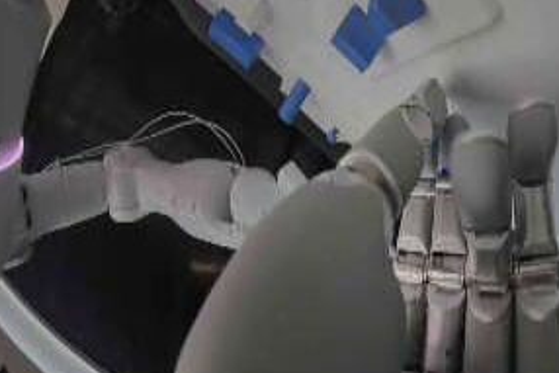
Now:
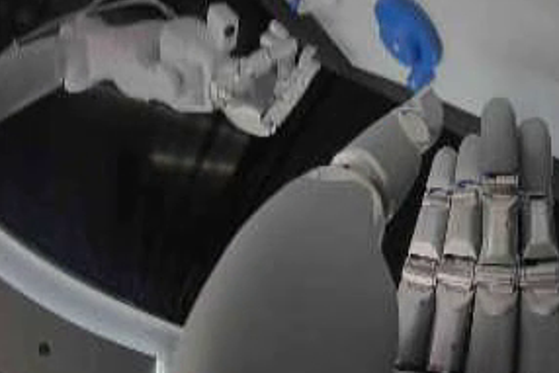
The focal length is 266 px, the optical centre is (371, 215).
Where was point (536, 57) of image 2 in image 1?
out of view
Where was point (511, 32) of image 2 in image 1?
out of view
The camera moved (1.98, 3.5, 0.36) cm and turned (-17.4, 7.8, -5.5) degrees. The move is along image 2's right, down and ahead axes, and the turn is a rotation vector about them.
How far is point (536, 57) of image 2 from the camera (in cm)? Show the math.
Match in image 1: out of view, so can't triangulate
Depth ~ 10.7 cm
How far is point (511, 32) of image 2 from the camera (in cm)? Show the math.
Match in image 1: out of view, so can't triangulate
Depth ~ 10.9 cm
